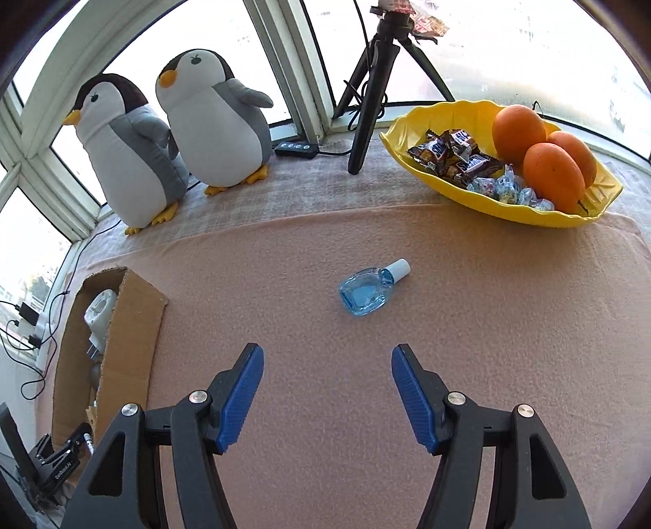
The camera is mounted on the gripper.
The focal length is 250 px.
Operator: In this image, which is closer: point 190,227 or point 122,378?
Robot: Point 122,378
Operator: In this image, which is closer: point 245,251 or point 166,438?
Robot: Point 166,438
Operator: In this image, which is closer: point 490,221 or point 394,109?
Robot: Point 490,221
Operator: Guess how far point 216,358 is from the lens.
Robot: 0.195 m
